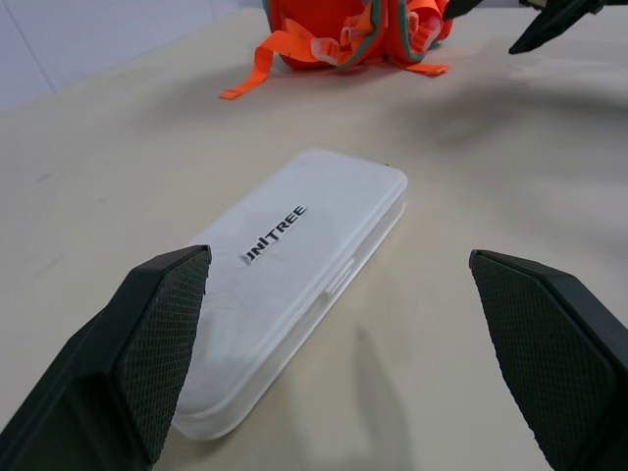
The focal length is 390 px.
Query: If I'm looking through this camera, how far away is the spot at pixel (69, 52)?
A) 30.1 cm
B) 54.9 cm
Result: B) 54.9 cm
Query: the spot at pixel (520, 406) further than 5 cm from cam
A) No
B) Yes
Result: B) Yes
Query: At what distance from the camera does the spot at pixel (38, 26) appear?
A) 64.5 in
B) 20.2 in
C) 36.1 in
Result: B) 20.2 in
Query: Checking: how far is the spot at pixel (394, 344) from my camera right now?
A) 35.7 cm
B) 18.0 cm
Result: B) 18.0 cm
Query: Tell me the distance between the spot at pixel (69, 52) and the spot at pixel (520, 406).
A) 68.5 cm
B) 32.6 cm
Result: A) 68.5 cm
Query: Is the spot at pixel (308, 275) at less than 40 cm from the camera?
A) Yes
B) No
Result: A) Yes
